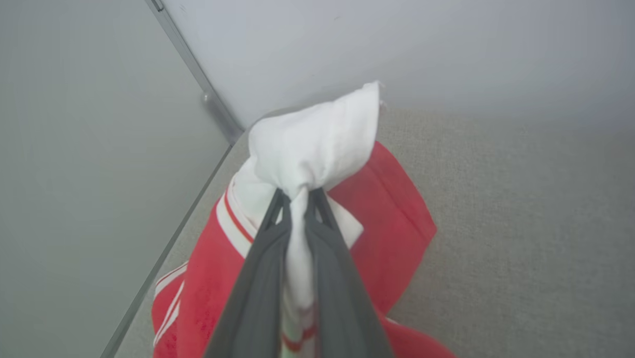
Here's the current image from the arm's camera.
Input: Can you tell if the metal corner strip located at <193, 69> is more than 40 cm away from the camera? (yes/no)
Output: Yes
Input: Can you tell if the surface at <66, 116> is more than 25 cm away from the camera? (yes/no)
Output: Yes
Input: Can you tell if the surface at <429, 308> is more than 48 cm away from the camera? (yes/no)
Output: No
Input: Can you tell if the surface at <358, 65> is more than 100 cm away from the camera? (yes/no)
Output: No
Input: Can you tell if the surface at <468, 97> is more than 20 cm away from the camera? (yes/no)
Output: Yes
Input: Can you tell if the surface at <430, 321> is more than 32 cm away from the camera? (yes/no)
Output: No
